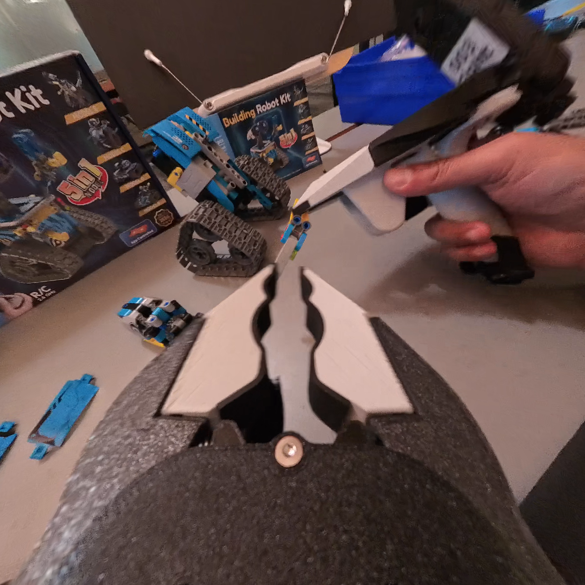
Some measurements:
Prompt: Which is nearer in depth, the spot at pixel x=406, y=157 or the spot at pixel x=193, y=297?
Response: The spot at pixel x=406, y=157, by the look of it.

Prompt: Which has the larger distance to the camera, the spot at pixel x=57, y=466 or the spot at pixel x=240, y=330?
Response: The spot at pixel x=57, y=466 is the farther one.

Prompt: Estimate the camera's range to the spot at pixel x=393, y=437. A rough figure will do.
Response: Roughly 0.06 m from the viewpoint.

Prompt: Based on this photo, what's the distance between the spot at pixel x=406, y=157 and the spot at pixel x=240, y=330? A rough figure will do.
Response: approx 0.16 m

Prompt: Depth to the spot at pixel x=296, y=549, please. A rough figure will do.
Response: Around 0.04 m.

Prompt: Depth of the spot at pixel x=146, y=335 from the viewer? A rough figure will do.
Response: 0.24 m.

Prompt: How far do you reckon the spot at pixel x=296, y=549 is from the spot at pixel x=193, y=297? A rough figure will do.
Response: roughly 0.29 m

